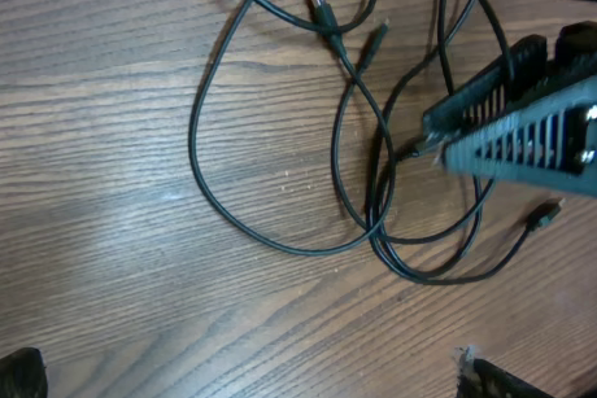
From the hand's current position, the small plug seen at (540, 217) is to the right.
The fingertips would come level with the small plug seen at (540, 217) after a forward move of 27.5 centimetres.
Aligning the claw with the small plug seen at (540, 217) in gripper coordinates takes 25.6 centimetres right and 8.7 centimetres down.
